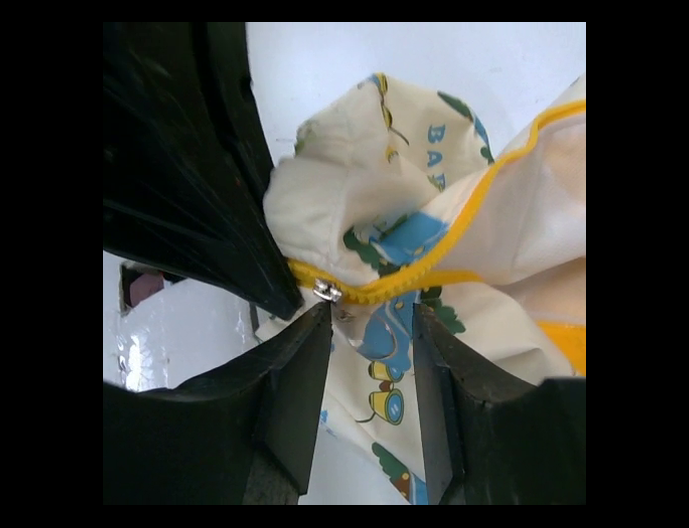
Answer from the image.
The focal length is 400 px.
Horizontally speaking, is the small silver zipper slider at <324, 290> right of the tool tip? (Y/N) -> N
